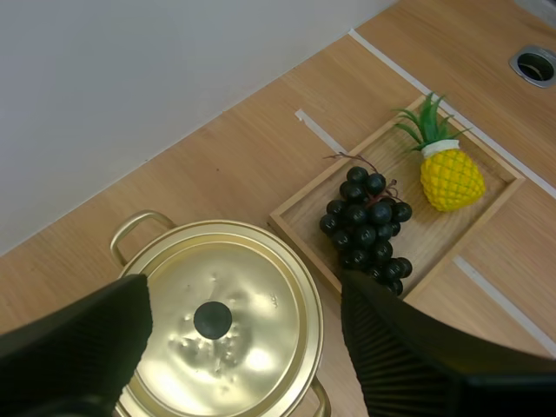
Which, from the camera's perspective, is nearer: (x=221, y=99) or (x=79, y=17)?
(x=79, y=17)

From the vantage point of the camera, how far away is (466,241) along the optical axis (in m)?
0.363

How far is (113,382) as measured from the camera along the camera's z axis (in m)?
0.094

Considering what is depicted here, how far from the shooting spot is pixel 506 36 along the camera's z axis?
52.4 cm

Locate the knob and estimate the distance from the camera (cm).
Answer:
(213, 321), 24.0 cm

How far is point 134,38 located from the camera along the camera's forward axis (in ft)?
0.874

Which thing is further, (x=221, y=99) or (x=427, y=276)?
(x=221, y=99)

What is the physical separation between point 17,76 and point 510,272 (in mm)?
482

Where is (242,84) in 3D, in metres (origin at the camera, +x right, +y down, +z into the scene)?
(-0.051, -0.151, 0.414)

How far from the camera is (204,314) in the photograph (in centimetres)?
24.1

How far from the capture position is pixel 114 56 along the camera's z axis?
26.5 centimetres

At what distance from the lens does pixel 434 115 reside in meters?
0.375

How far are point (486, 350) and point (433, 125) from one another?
354 mm

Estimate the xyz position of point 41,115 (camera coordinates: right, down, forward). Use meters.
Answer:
(-0.189, -0.071, 0.259)

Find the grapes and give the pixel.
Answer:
[367, 225]

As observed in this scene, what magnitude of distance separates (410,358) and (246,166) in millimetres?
351

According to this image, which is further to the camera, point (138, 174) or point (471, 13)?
point (471, 13)

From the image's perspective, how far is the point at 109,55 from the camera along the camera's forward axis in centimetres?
26.2

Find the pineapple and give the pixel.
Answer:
(452,178)

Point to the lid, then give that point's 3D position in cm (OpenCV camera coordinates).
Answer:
(261, 305), at (-1.8, 7.9, 27.1)

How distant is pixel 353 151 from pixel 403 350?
340mm

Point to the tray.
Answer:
[300,213]
